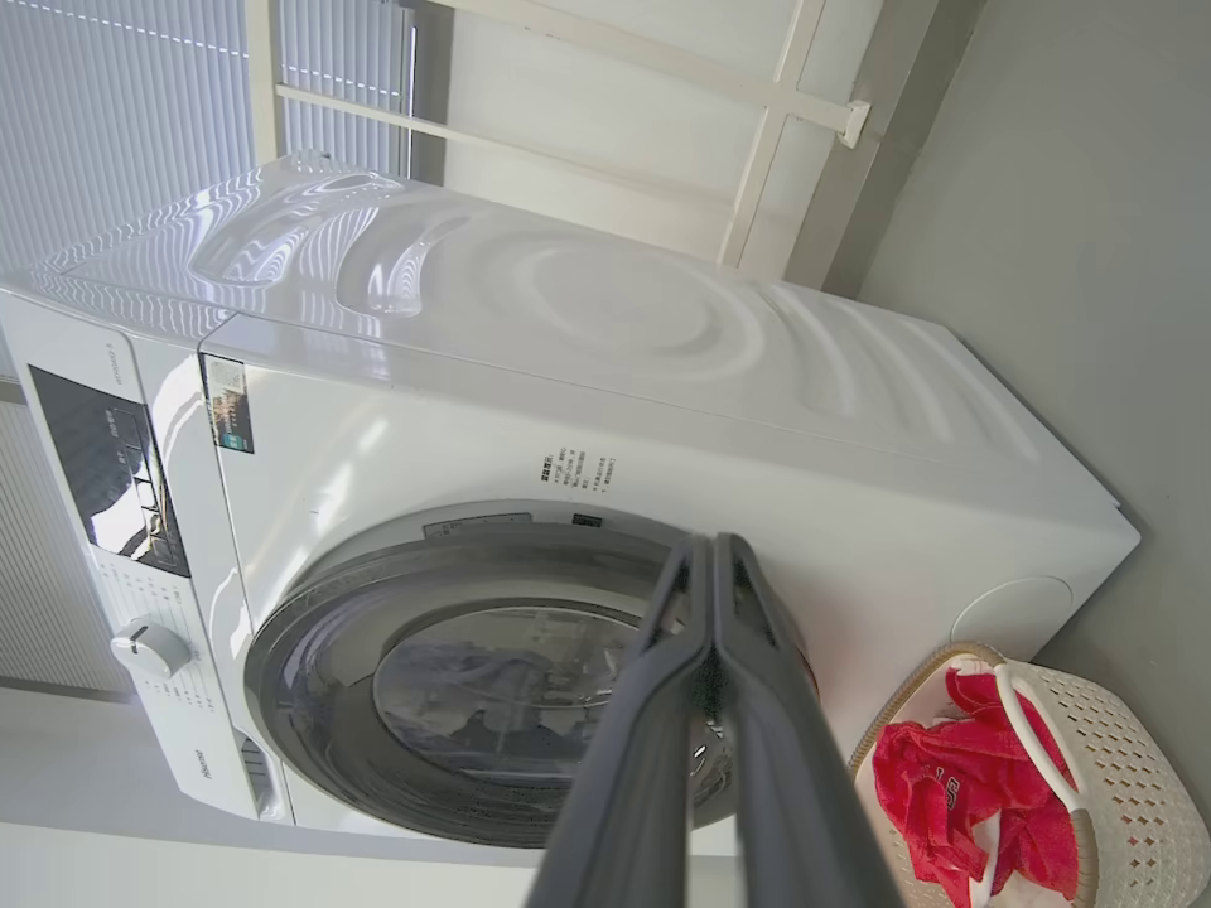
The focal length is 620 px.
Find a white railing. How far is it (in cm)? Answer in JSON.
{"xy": [773, 96], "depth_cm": 117.3}
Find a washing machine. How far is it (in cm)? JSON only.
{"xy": [404, 399], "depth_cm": 41.3}
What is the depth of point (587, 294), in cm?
62.8
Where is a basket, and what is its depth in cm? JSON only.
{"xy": [1132, 811], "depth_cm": 41.0}
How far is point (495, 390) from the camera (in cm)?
43.9
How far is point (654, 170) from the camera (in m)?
1.284
